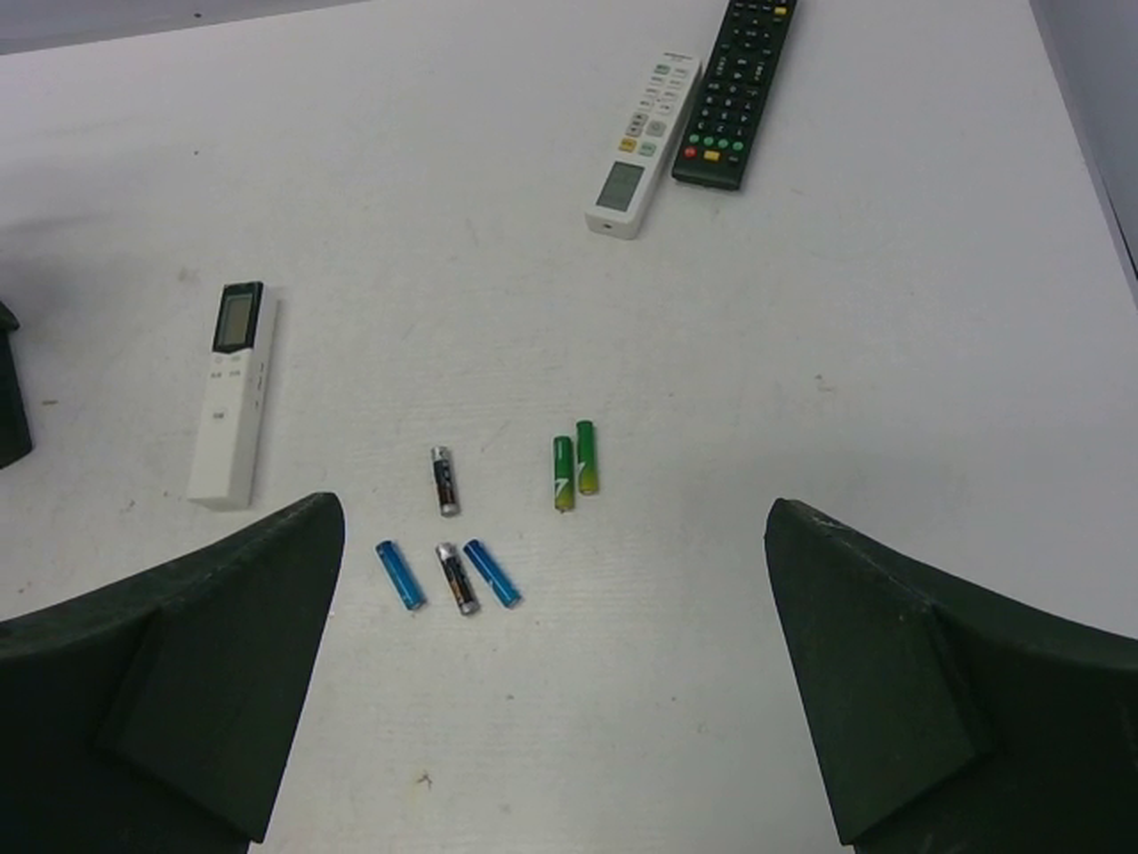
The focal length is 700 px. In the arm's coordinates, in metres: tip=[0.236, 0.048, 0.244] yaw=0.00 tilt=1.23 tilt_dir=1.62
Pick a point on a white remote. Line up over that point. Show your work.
White remote: at (658, 116)
Where the gripper would land: (628, 620)
Error right in the image ~ 0.033 m
Error up in the image ~ 0.330 m
Image right, in the arm's axes = (cos(yaw), sin(yaw)) = (cos(0.00), sin(0.00)) = (1.000, 0.000)
Image up, in the arm's axes = (-sin(yaw), cos(yaw)) = (0.000, 1.000)
Move = error right * image right + error up * image up = 0.033 * (1.000, 0.000) + 0.330 * (0.000, 1.000) = (0.033, 0.330) m
New position = tip + move = (0.236, 0.048) + (0.033, 0.330) = (0.269, 0.378) m
Length of the move = sqrt(0.033**2 + 0.330**2) = 0.332 m
Lined up to begin with (within 0.02 m)? 0.332 >= 0.02, so no
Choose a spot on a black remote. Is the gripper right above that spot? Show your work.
Black remote: at (717, 141)
Where the gripper would land: (628, 620)
Error right in the image ~ 0.071 m
Error up in the image ~ 0.306 m
Image right, in the arm's axes = (cos(yaw), sin(yaw)) = (cos(0.00), sin(0.00)) = (1.000, 0.000)
Image up, in the arm's axes = (-sin(yaw), cos(yaw)) = (0.000, 1.000)
Move = error right * image right + error up * image up = 0.071 * (1.000, 0.000) + 0.306 * (0.000, 1.000) = (0.071, 0.306) m
New position = tip + move = (0.236, 0.048) + (0.071, 0.306) = (0.307, 0.354) m
Length of the move = sqrt(0.071**2 + 0.306**2) = 0.314 m
Lined up (within 0.02 m)? 0.314 >= 0.02, so no
